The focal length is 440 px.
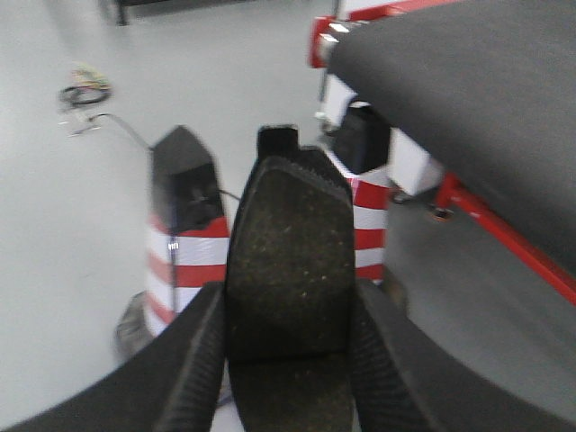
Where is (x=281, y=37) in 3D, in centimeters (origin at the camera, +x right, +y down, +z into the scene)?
(-2.8, -93.4, 253.3)

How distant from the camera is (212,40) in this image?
2.44 metres

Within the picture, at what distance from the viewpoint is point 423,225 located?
1538 millimetres

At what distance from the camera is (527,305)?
133.4 cm

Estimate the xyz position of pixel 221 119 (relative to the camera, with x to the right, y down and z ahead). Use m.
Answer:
(-0.275, -0.353, 1.904)

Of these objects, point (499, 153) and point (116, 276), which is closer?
point (499, 153)

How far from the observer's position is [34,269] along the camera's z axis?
50.61 inches

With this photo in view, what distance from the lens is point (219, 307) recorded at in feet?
0.38

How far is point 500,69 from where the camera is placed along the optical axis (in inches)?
27.74

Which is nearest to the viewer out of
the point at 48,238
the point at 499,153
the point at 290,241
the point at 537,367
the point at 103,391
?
the point at 103,391

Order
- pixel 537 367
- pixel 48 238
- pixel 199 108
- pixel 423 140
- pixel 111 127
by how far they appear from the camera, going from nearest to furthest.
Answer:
pixel 423 140, pixel 537 367, pixel 48 238, pixel 111 127, pixel 199 108

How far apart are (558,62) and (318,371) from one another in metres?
0.79

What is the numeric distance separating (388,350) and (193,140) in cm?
68.8

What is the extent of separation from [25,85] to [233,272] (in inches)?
87.14

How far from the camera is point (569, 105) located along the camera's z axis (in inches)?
25.00

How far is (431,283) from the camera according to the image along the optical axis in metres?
1.36

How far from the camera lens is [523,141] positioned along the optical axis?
1.921 ft

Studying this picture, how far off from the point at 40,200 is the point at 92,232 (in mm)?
244

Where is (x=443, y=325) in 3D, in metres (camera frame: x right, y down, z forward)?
(0.444, 0.351, 1.264)

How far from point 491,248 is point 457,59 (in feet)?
3.09

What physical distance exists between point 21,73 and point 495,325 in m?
2.16

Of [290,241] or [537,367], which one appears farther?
[537,367]

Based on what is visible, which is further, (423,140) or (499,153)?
(423,140)
